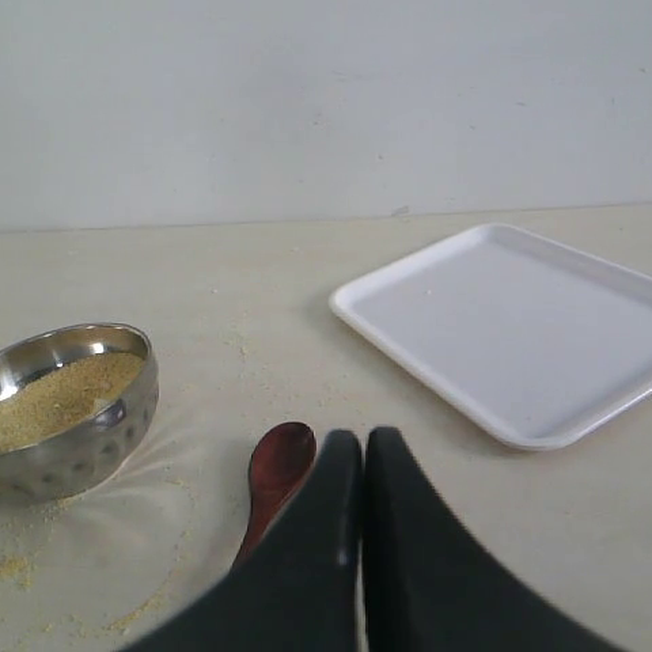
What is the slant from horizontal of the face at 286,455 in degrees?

18

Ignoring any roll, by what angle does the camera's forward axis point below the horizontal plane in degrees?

31

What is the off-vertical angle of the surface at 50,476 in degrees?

19

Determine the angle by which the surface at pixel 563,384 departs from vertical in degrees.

89

